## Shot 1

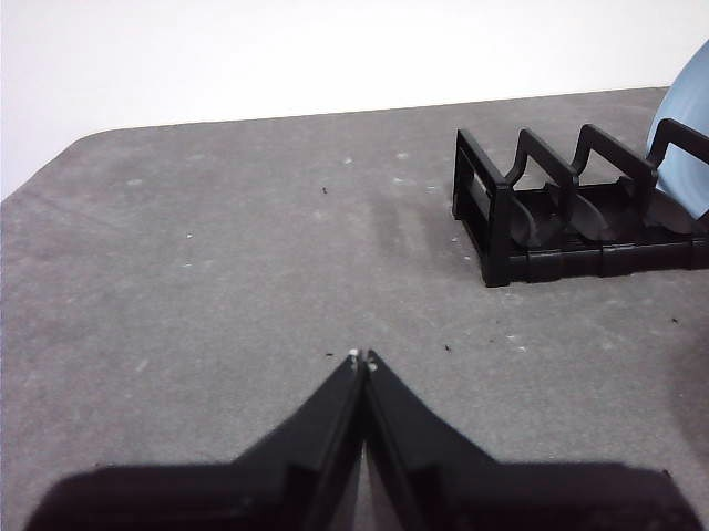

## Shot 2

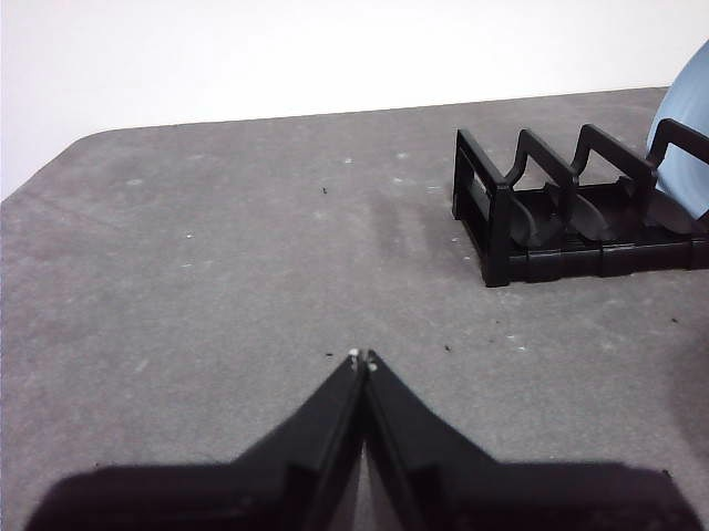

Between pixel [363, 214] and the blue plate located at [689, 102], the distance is 300 millimetres.
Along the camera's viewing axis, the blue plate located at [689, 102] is 438 millimetres out.
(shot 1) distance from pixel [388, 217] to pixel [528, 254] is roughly 146 millimetres
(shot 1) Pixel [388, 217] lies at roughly 464 millimetres from the camera.
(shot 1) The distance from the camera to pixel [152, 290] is 380 millimetres.
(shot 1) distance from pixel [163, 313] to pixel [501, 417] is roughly 236 millimetres
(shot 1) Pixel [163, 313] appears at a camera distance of 355 millimetres.
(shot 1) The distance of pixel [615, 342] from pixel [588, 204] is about 137 millimetres.
